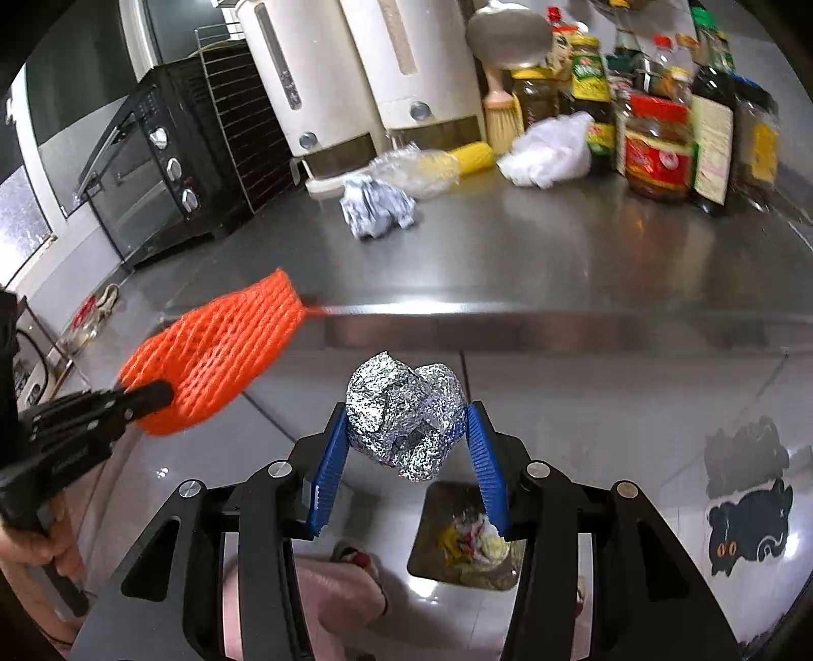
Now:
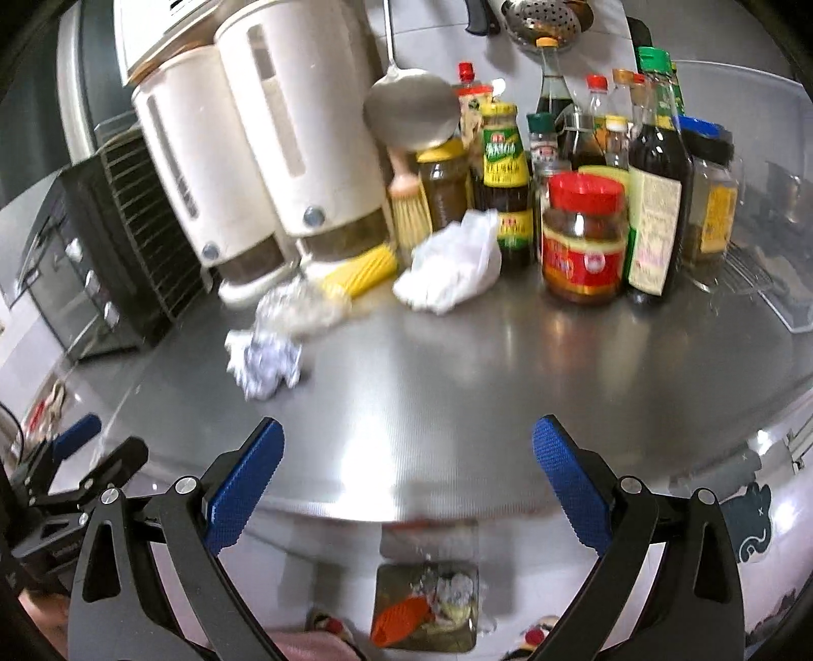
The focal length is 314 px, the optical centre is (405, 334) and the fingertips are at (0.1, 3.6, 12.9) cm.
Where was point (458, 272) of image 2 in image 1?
[558, 152]
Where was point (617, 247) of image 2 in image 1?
[686, 152]
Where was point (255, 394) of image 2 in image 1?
[368, 231]
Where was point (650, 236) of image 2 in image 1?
[710, 150]
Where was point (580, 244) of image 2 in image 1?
[657, 142]
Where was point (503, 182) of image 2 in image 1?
[590, 96]
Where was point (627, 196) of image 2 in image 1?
[691, 117]
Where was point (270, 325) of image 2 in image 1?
[384, 178]
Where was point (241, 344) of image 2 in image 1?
[358, 182]
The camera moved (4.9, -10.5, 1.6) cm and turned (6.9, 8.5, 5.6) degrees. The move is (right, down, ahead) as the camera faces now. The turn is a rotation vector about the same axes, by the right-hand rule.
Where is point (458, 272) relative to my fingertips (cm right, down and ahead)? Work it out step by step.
Match in image 1: (558, 152)
Lens distortion: too large to triangulate
Depth ~ 26.6 cm
Right of the camera = (x - centre x) * depth / focal length = (458 - 405) * 26.6 / 314 = 4.5 cm
Down from the camera = (y - centre y) * depth / focal length = (272 - 334) * 26.6 / 314 = -5.3 cm
Offset = (right, down, depth) - fingertips = (4.5, -5.3, 26.6) - (0.1, 3.6, 12.9) = (4.4, -8.9, 13.7) cm
Would the fingertips close on that exact spot? no
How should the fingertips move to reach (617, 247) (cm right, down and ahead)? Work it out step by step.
Match in image 1: (686, 152)
Lens distortion: too large to triangulate
Depth ~ 21.4 cm
Right of the camera ~ 17.9 cm
Down from the camera ~ -7.3 cm
Offset = (right, down, depth) - fingertips = (17.9, -7.3, 21.4) - (0.1, 3.6, 12.9) = (17.8, -10.9, 8.5) cm
Would the fingertips close on that exact spot? no
